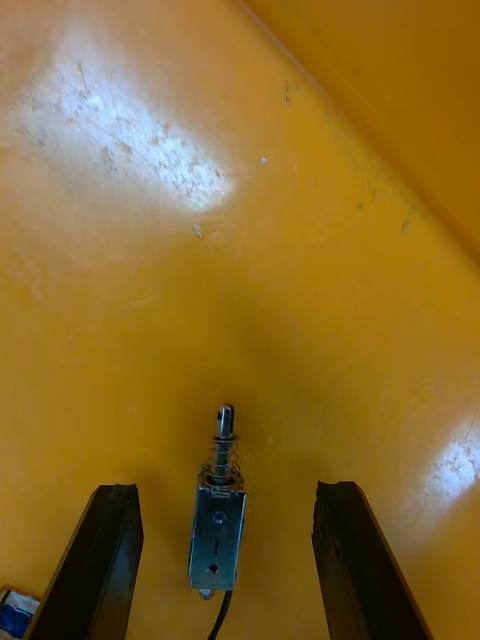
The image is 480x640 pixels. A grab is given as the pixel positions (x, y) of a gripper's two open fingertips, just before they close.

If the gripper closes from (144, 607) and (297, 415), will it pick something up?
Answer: Yes

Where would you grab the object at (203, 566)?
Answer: [[155, 489], [273, 492]]

